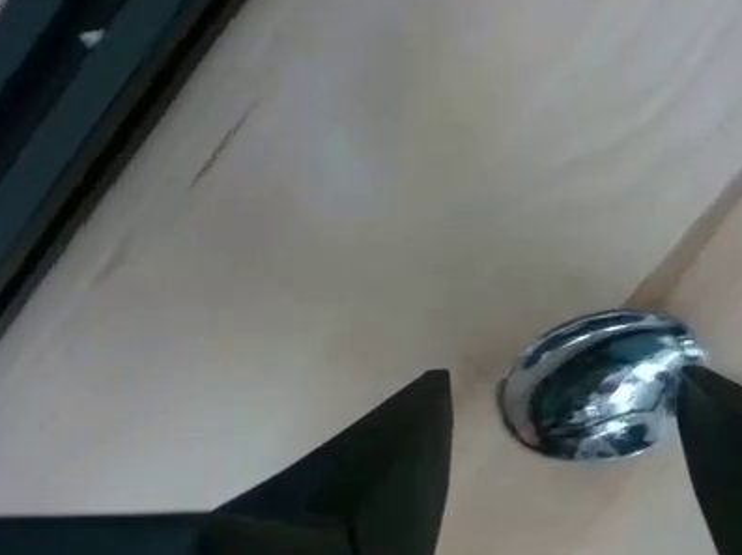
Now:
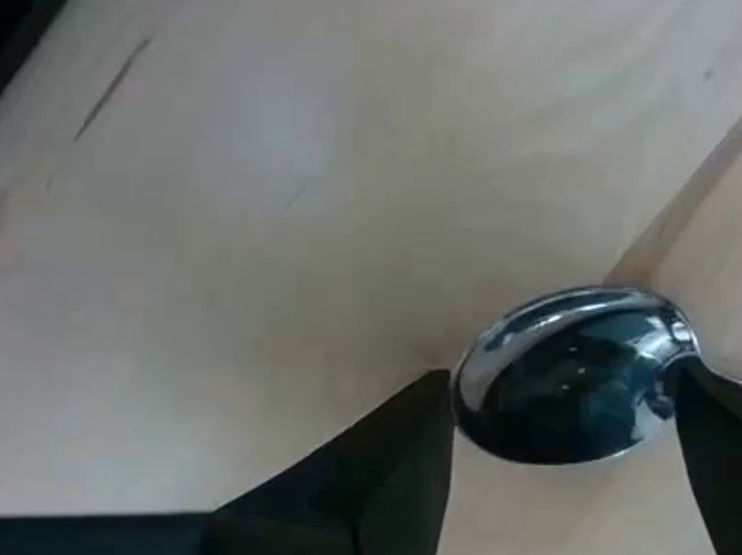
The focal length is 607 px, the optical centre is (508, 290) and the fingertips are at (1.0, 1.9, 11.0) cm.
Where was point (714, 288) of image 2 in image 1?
[723, 310]
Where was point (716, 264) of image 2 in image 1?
[724, 289]
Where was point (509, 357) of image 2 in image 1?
[545, 372]
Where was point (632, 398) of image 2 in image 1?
[646, 407]
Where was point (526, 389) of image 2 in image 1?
[559, 400]
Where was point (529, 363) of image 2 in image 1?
[562, 378]
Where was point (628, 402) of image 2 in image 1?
[643, 410]
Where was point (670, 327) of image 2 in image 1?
[680, 345]
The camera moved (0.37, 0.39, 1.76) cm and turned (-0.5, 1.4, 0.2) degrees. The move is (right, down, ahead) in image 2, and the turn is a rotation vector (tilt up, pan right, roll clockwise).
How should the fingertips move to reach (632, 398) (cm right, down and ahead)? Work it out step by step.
Match in image 1: (646, 407)
Lens distortion: small
Without the rotation = (646, 407) rotated by (0.5, -1.4, -0.2) degrees = (631, 400)
Parallax in y = 400 - 398 = 2 px, too small to triangulate
Depth: about 10.6 cm
Right of the camera = (x - centre x) * depth / focal length = (632 - 508) * 10.6 / 607 = 2.2 cm
Down from the camera = (y - centre y) * depth / focal length = (398 - 290) * 10.6 / 607 = 1.9 cm
From the fingertips = (right, down, depth) - fingertips = (2.2, 1.9, 10.6) - (1.0, 1.9, 11.0) = (1.2, 0.0, -0.4) cm
Would the fingertips close on that exact spot? yes
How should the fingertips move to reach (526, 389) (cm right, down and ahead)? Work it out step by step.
Match in image 1: (559, 400)
Lens distortion: small, but the shift is too small to rely on once the turn is undone
Depth: about 10.2 cm
Right of the camera = (x - centre x) * depth / focal length = (526 - 508) * 10.2 / 607 = 0.3 cm
Down from the camera = (y - centre y) * depth / focal length = (389 - 290) * 10.2 / 607 = 1.7 cm
From the fingertips = (right, down, depth) - fingertips = (0.3, 1.7, 10.2) - (1.0, 1.9, 11.0) = (-0.7, -0.2, -0.8) cm
Would the fingertips close on that exact spot? yes
